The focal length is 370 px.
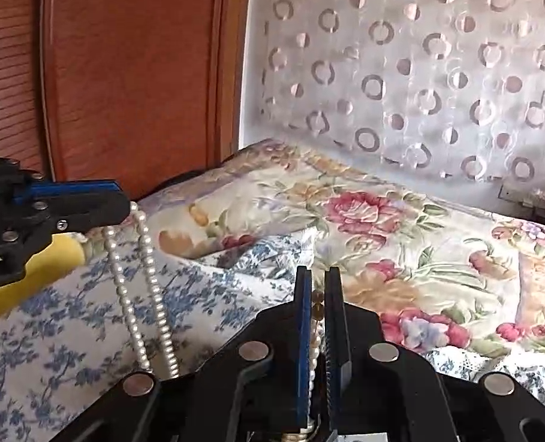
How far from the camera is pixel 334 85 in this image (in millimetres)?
2066

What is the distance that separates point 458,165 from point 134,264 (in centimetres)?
189.4

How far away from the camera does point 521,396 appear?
58mm

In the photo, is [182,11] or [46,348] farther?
[182,11]

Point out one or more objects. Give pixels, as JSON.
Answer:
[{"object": "pearly strands", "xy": [156, 288]}]

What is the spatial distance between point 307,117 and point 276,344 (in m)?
2.28

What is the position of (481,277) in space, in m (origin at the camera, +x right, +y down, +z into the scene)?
(0.593, 0.176, 0.933)

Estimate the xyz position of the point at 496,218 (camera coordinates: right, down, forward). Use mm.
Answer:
(816, 4, 1177)

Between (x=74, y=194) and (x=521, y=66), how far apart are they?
6.701 feet

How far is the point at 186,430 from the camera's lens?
6.0cm

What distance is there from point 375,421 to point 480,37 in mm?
2041

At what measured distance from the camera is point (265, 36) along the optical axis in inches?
84.56

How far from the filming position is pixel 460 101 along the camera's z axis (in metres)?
1.73

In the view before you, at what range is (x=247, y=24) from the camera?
2172 millimetres

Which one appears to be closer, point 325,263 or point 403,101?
point 325,263

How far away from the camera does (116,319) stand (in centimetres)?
41.9

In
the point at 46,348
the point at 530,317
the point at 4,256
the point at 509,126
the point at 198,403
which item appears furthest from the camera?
the point at 509,126

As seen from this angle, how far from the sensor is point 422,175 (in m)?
2.02
